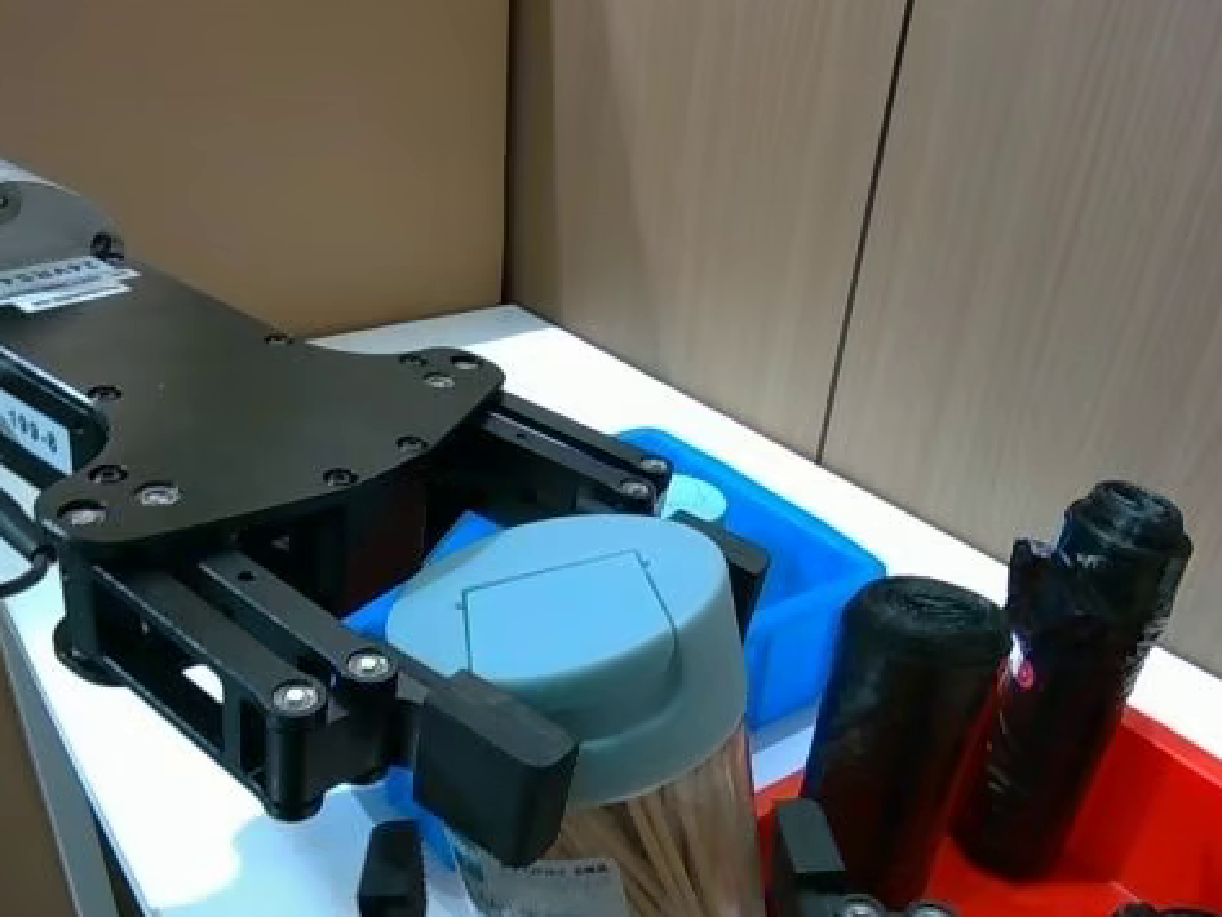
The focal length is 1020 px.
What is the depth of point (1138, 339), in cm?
51.7
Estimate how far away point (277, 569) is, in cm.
15.2
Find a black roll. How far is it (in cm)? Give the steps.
Position in the image: (921, 641)
Endpoints: (820, 710), (963, 761)
Size in the image = sqrt((963 - 820)**2 + (761 - 710)**2) = 152 px
Physical size ~ 4.1 cm
Distance from the camera = focal length * physical size / size in the image = 1020 * 4.1 / 152 = 27.5 cm
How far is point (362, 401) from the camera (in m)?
0.170
